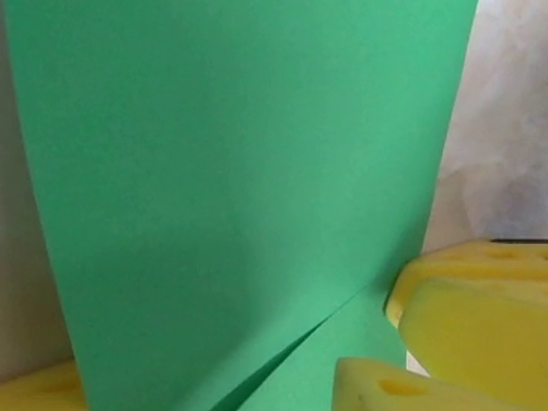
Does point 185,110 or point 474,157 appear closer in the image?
point 185,110

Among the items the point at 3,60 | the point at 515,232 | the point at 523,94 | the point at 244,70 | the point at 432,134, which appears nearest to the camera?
the point at 3,60

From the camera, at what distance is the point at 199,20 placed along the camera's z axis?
0.077 m

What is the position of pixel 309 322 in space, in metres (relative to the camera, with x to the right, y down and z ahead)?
(0.007, 0.023, 0.120)

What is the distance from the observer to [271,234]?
10.2 cm

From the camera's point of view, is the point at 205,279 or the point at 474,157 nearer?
the point at 205,279

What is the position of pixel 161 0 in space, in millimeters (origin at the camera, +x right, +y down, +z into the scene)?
(-14, -26, 72)

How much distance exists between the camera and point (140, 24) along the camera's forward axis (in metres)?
0.071

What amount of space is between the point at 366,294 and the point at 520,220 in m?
0.073

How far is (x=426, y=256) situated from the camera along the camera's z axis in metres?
0.143

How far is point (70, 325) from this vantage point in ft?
0.248

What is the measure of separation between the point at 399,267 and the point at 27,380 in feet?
0.284

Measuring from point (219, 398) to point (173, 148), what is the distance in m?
0.046

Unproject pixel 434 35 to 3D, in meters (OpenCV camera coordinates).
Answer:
(0.032, -0.034, 0.117)

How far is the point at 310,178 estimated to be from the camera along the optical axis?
10.5cm

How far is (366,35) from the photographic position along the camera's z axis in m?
0.103

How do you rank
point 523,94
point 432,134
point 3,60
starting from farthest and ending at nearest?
point 523,94, point 432,134, point 3,60

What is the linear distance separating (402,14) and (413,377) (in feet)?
0.206

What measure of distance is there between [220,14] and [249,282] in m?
0.045

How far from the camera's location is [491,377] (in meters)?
0.108

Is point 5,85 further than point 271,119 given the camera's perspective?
No

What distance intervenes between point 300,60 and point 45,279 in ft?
0.164

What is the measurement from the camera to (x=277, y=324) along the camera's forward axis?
0.111m
